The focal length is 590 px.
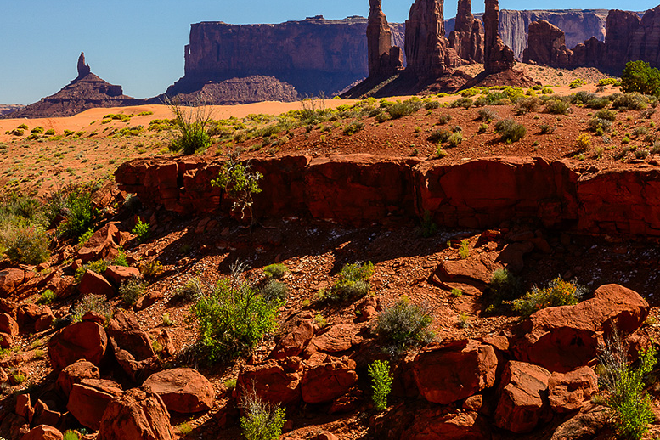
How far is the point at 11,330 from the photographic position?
15316mm

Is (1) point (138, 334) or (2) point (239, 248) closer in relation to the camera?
(1) point (138, 334)

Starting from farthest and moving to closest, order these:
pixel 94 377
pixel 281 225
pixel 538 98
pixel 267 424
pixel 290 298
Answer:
1. pixel 538 98
2. pixel 281 225
3. pixel 290 298
4. pixel 94 377
5. pixel 267 424

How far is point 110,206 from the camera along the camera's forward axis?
74.5 ft

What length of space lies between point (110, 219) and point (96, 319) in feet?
29.2

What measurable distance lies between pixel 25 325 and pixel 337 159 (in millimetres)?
9713

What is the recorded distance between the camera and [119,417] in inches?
415

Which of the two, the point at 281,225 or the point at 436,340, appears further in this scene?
the point at 281,225

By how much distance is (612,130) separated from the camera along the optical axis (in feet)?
58.2

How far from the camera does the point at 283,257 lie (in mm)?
16944

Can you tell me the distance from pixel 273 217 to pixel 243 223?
3.26 ft

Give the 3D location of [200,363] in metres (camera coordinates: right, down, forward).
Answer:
(-2.90, 3.22, 13.44)

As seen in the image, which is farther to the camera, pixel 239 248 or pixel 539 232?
pixel 239 248

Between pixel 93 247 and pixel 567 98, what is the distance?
729 inches

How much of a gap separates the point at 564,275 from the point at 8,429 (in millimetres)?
12268

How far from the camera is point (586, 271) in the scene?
13393mm

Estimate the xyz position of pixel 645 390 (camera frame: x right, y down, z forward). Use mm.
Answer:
(5116, 2763, 9420)

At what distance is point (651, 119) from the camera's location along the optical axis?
18805mm

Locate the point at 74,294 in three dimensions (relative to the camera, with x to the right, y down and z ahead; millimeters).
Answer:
(-7345, 2129, 17207)

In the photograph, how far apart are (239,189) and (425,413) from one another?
10573mm

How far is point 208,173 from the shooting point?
65.1 feet

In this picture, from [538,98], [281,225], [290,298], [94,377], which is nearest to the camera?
[94,377]

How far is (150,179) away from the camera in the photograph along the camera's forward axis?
20988 mm
